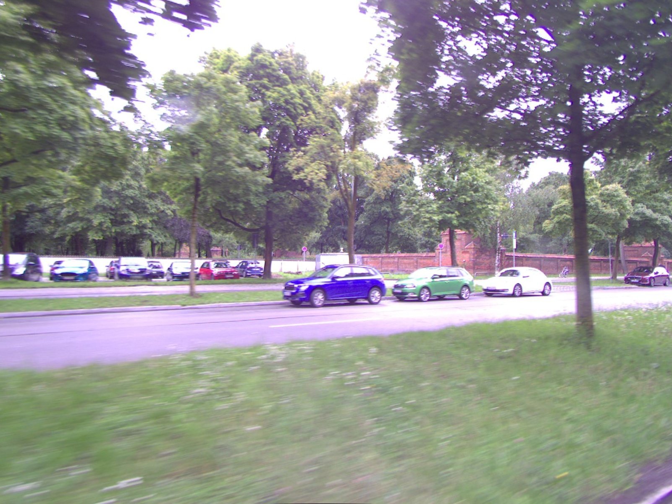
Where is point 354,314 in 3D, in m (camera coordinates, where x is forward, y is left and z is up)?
(11.38, -0.49, -1.65)

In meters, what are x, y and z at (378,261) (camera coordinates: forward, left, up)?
(48.84, -5.01, -1.04)

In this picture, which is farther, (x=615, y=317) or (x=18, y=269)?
(x=18, y=269)

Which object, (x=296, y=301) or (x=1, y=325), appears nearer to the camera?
(x=1, y=325)

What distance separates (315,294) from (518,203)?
26.9 m

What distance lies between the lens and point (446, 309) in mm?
12609

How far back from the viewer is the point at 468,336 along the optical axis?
22.2 ft

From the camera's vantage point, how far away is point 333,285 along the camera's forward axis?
603 inches

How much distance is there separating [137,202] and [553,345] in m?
45.5

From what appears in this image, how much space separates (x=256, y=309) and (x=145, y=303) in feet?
13.8

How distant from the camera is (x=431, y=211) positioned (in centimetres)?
2128

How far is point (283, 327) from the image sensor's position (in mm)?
8975

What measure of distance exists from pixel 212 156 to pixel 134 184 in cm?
2831

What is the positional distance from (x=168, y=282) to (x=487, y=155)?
54.2ft

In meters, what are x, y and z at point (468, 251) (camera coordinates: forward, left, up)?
(38.09, -12.06, 0.05)

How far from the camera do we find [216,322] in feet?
32.3

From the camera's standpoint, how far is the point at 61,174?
774 inches

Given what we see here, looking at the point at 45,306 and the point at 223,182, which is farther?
the point at 223,182

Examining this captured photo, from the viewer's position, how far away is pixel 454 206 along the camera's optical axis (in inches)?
886

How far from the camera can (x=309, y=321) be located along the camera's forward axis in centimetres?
980

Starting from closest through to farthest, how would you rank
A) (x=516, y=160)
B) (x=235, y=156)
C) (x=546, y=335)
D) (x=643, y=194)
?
(x=546, y=335)
(x=516, y=160)
(x=235, y=156)
(x=643, y=194)

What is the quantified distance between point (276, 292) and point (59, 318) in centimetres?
827

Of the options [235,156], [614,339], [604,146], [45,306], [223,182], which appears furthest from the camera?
[223,182]
